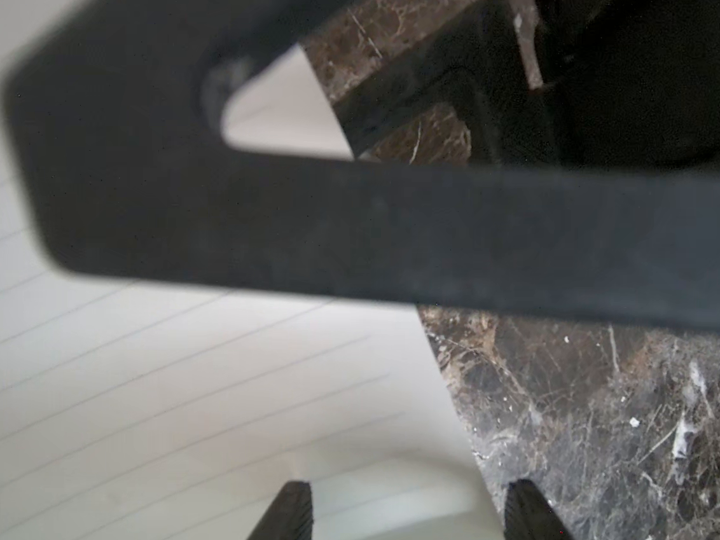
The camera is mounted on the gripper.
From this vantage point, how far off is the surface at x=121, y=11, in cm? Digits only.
3
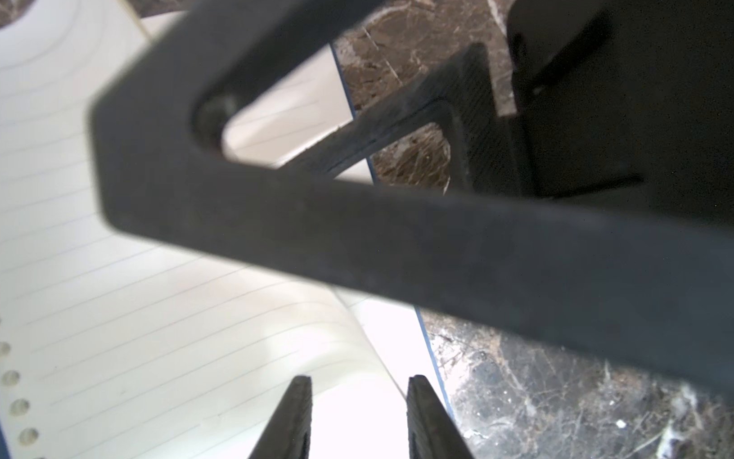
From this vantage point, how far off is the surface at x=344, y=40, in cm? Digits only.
14
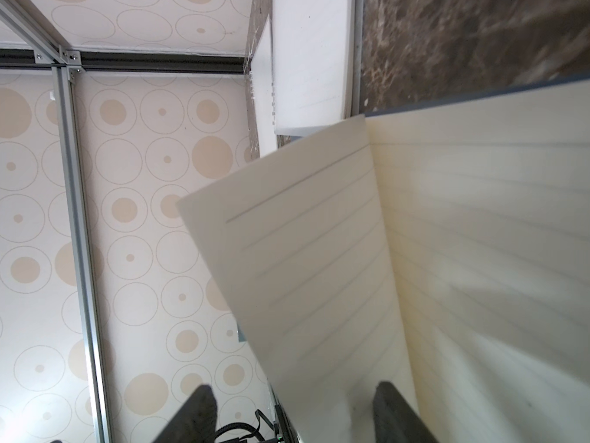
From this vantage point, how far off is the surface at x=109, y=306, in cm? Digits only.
72
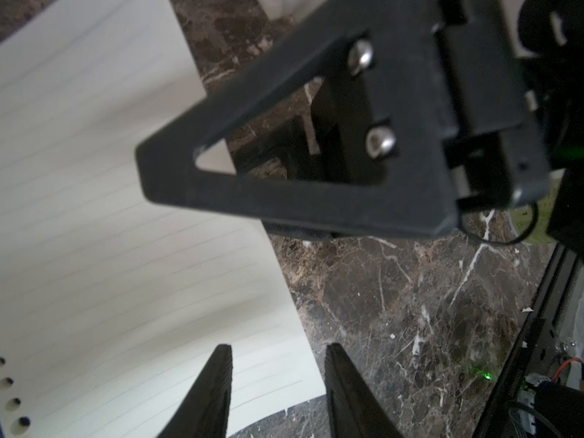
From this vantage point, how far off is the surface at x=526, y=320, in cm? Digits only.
32
